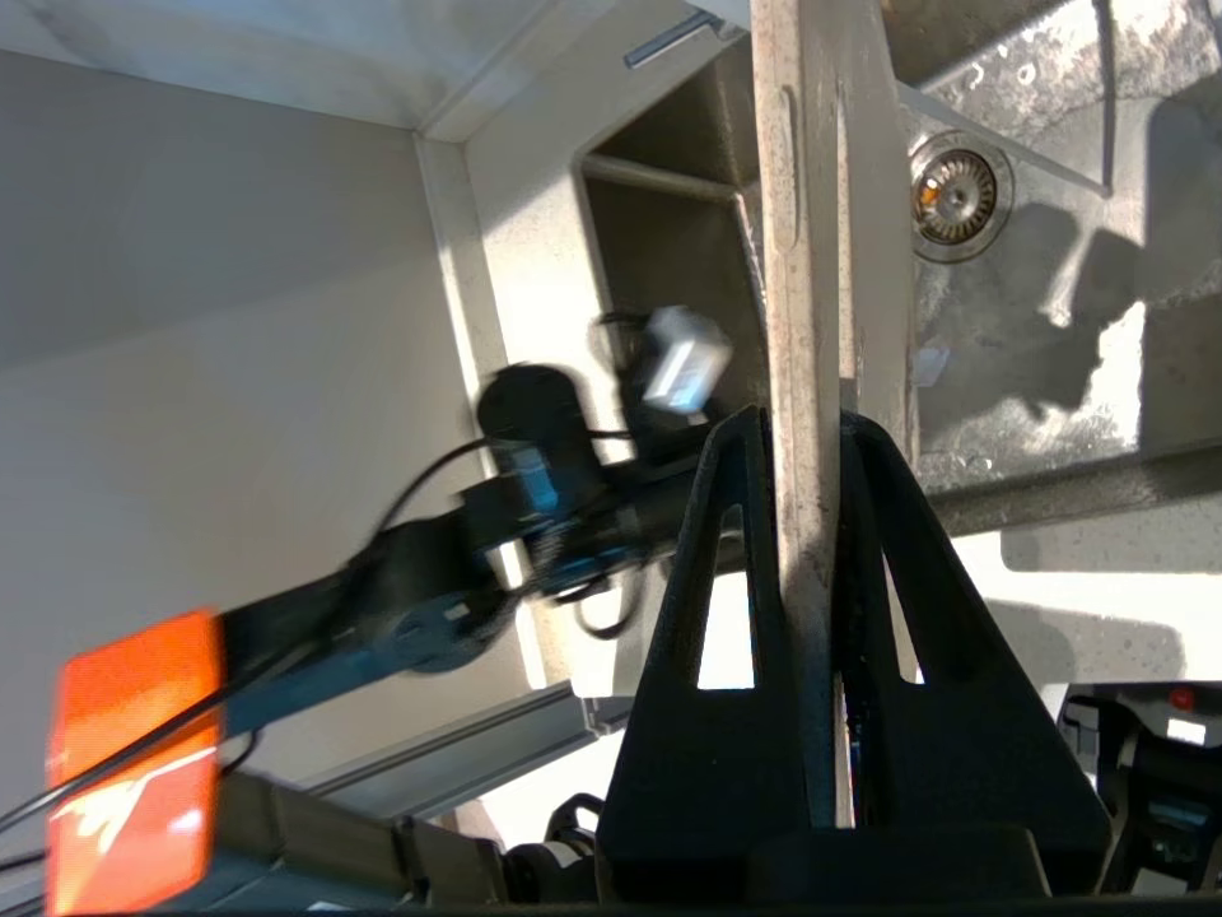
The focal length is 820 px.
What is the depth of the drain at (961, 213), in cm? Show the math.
Actual size ≈ 11.1 cm
Endpoints: (960, 132), (963, 258)
Size in pixels = √((963 - 960)² + (258 - 132)²) = 126 px
Depth = focal length · actual size / size in pixels = 820 · 11.1 / 126 = 72.2 cm
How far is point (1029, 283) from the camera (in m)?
0.685
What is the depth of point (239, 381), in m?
0.691
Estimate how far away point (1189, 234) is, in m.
0.595
